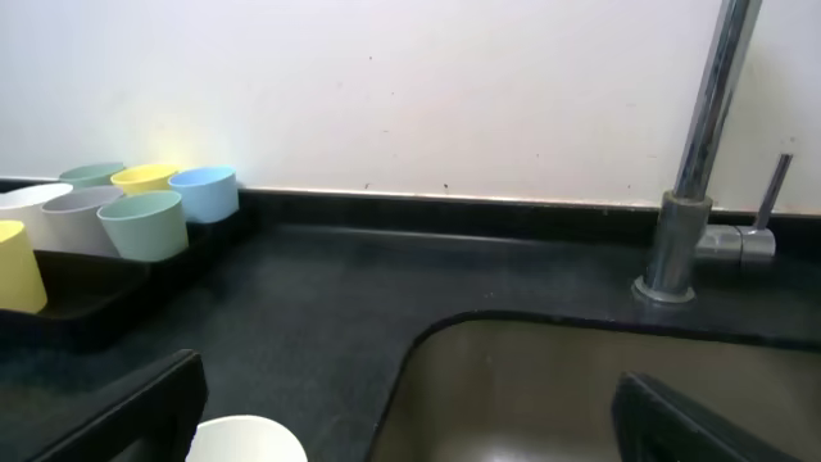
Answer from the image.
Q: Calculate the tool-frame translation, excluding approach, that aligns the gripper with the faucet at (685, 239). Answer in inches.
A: Right 9 in, then down 4 in
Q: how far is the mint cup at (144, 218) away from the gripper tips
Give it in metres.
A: About 0.41 m
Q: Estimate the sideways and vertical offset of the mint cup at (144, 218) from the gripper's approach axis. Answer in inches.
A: Left 10 in, then down 4 in
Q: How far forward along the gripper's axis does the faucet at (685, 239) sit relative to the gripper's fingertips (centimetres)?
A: About 25 cm
